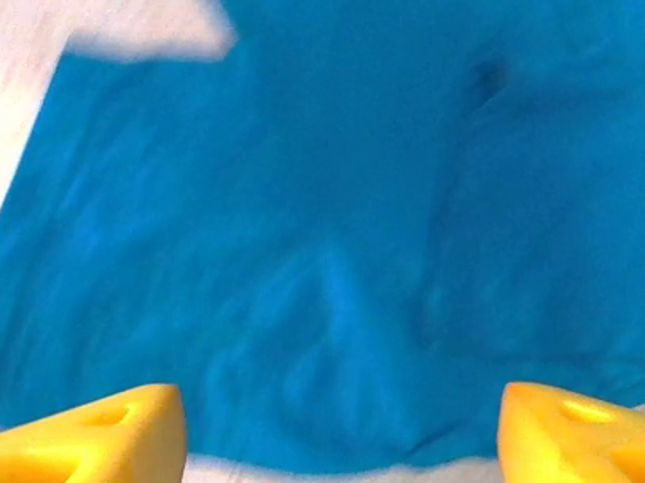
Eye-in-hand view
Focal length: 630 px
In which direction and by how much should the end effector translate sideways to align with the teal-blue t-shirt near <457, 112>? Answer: right: 6.3 centimeters
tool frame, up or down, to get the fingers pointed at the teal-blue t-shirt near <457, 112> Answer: down
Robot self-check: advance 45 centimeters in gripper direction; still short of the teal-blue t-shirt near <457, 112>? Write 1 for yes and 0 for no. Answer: 0
